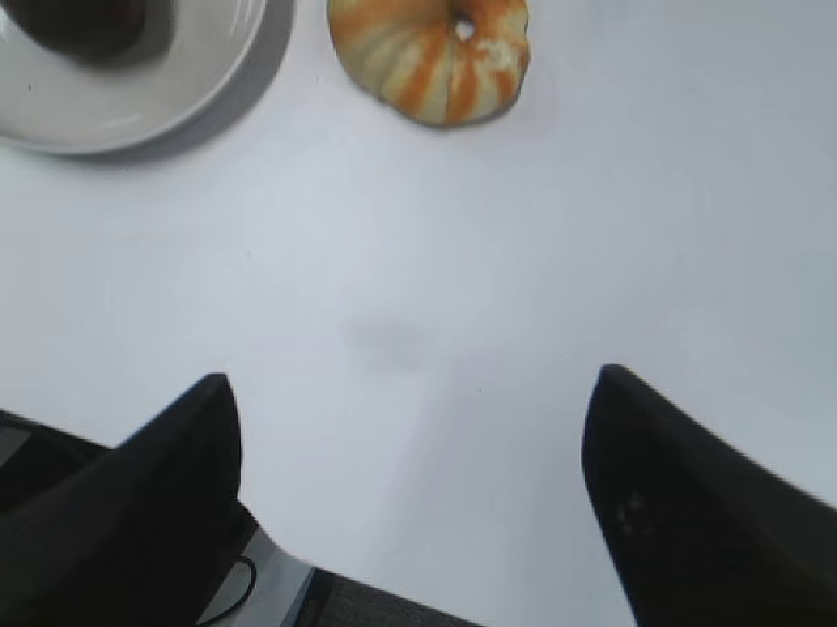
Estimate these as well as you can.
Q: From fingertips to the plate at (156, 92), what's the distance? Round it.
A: 28 cm
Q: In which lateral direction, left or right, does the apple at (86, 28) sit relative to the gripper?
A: left
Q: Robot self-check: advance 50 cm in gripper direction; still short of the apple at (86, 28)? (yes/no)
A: no
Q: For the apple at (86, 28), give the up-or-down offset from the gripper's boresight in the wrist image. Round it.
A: 6 cm up
